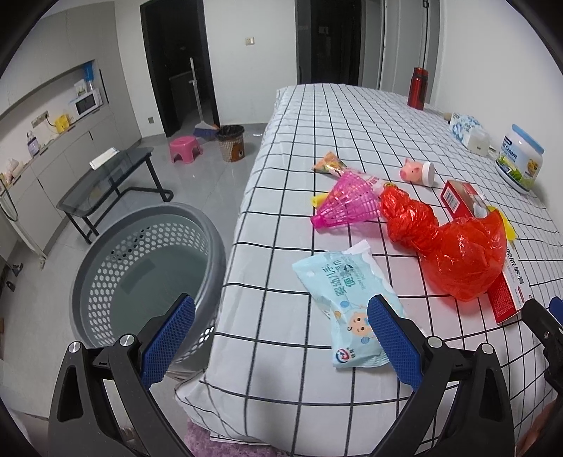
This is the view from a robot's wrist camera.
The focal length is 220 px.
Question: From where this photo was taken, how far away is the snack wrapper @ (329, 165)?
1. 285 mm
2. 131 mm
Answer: 1.

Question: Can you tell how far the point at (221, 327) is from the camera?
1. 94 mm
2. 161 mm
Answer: 2.

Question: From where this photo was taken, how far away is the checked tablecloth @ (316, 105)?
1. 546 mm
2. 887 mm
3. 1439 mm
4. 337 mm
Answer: 1.

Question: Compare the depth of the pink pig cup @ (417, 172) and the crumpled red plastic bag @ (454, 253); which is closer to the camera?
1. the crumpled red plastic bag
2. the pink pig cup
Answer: 1.

